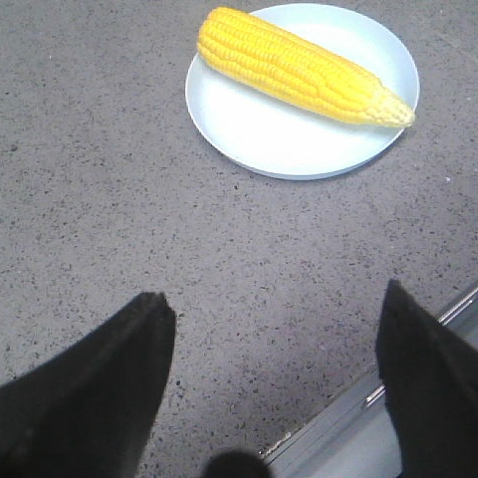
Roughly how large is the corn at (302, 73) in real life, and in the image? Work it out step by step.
Physical size ~ 17.8 cm
Opposite edges: (200, 28), (411, 122)
Size in pixels = sqrt((411 - 200)**2 + (122 - 28)**2) = 231 px
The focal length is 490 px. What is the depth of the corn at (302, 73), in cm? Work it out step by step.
Distance from the camera = focal length * physical size / size in pixels = 490 * 17.8 / 231 = 37.8 cm
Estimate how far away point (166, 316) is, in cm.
11.4
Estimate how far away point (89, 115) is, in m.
0.405
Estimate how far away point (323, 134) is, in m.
0.379
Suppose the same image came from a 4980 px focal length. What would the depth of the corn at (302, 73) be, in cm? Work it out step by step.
Distance from the camera = focal length * physical size / size in pixels = 4980 * 17.8 / 231 = 383.7 cm
